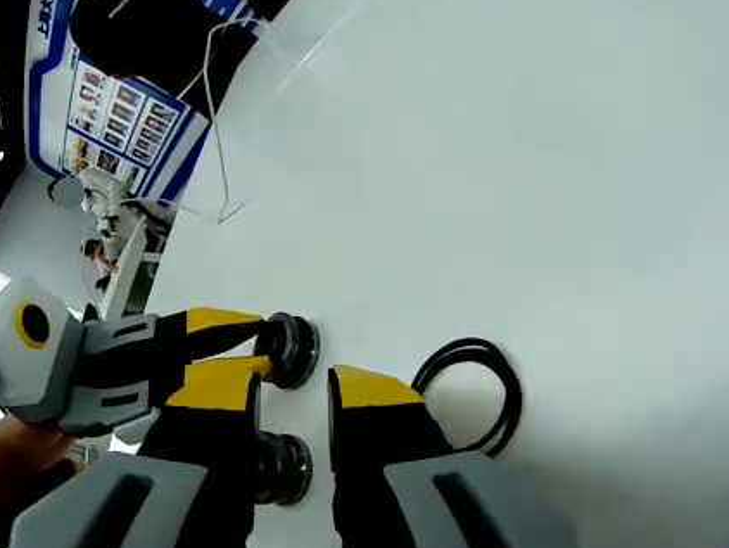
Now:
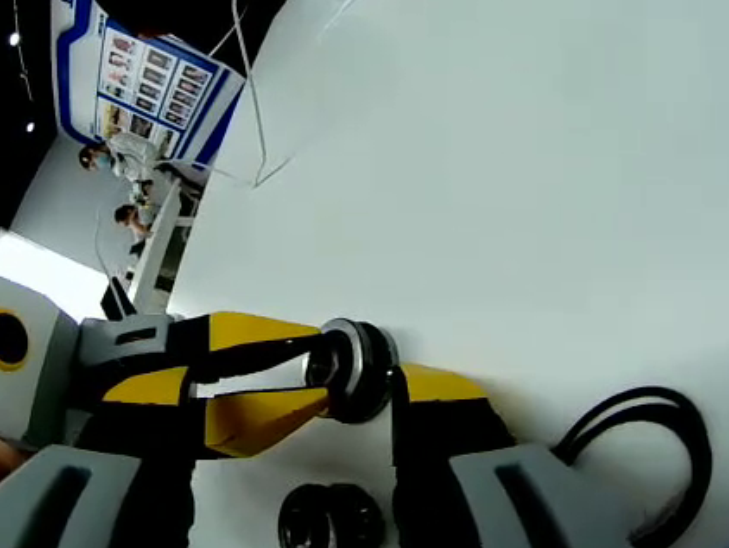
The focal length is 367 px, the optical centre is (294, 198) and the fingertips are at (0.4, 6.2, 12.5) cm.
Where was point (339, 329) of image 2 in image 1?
[279, 319]
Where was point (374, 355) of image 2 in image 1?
[301, 338]
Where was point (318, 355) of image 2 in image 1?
[263, 338]
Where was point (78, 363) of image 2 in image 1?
[83, 351]
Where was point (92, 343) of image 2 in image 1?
[94, 336]
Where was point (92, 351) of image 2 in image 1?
[94, 342]
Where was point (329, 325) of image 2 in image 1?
[272, 317]
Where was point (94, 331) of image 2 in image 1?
[95, 328]
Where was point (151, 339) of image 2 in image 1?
[142, 330]
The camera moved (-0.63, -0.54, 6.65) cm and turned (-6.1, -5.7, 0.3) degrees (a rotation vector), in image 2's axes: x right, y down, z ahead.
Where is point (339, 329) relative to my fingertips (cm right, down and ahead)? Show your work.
Same point in image 1: (279, 319)
Lens distortion: small
Without the rotation = (279, 319) rotated by (6.1, 5.7, -0.3) degrees = (316, 277)
Disparity in y = 277 - 329 = -52 px
Pixels from centre = 277 - 198 = 79 px
Depth = (focal length * move down - pixels from centre * move ahead) / disparity = (367 * (-0.54) - 79 * 6.65) / (-52) = (-198.18 - 525.35) / (-52) = -723.53 / (-52) = 13.9 cm
Right of the camera ≈ 1.8 cm
Down from the camera ≈ 5.2 cm
Offset = (right, down, depth) - fingertips = (1.8, 5.2, 13.9) - (0.4, 6.2, 12.5) = (1.4, -1.0, 1.4) cm
Is that point where the fingertips would close? maybe
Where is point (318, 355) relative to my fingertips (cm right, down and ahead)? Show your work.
Same point in image 1: (263, 338)
Lens distortion: small
Without the rotation = (263, 338) rotated by (6.1, 5.7, -0.3) degrees = (301, 294)
Disparity in y = 294 - 355 = -61 px
Pixels from centre = 294 - 198 = 96 px
Depth = (focal length * move down - pixels from centre * move ahead) / disparity = (367 * (-0.54) - 96 * 6.65) / (-61) = (-198.18 - 638.4) / (-61) = -836.58 / (-61) = 13.7 cm
Right of the camera ≈ 1.0 cm
Down from the camera ≈ 6.3 cm
Offset = (right, down, depth) - fingertips = (1.0, 6.3, 13.7) - (0.4, 6.2, 12.5) = (0.6, 0.1, 1.2) cm
Is that point where the fingertips would close? maybe
